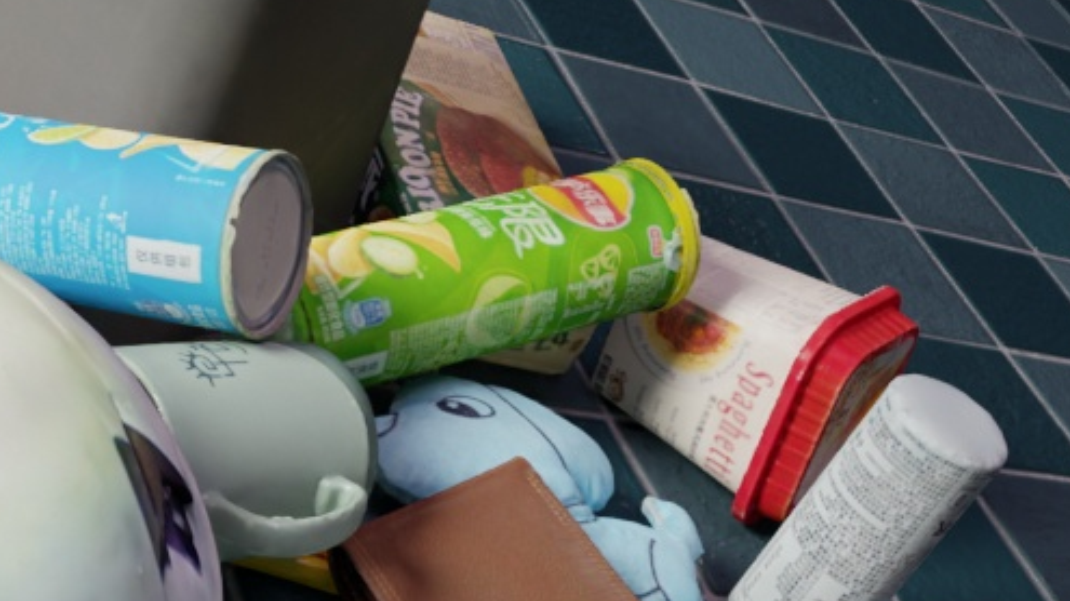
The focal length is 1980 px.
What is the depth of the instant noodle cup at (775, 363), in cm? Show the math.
Opposite edges: (889, 286), (713, 479)
Physical span across the view ≈ 13.0 cm
Span in pixels = sqrt((889 - 713)^2 + (479 - 286)^2) = 261 px
Distance = focal length * physical span / span in pixels = 1980 * 13.0 / 261 = 98.6 cm
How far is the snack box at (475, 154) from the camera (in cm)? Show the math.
Opposite edges: (416, 37), (576, 362)
Physical span across the view ≈ 18.8 cm
Span in pixels = sqrt((576 - 416)^2 + (362 - 37)^2) = 362 px
Distance = focal length * physical span / span in pixels = 1980 * 18.8 / 362 = 102.8 cm
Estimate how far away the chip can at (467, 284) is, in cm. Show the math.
Opposite edges: (285, 330), (699, 227)
Physical span across the view ≈ 18.8 cm
Span in pixels = sqrt((699 - 285)^2 + (330 - 227)^2) = 427 px
Distance = focal length * physical span / span in pixels = 1980 * 18.8 / 427 = 87.2 cm
